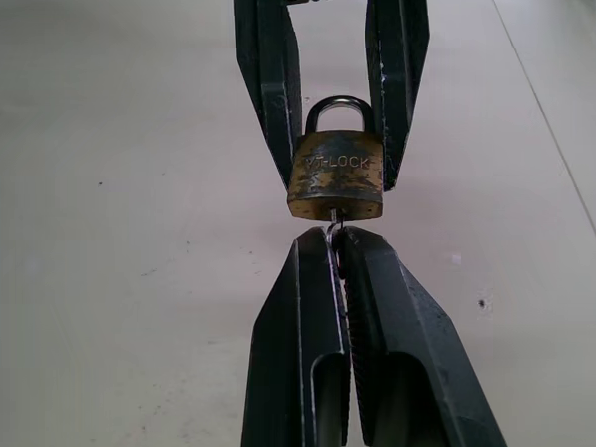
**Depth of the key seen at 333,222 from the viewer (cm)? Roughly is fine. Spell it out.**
ten centimetres

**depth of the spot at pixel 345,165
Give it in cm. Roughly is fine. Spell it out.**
ten centimetres

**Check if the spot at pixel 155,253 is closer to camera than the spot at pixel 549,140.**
yes

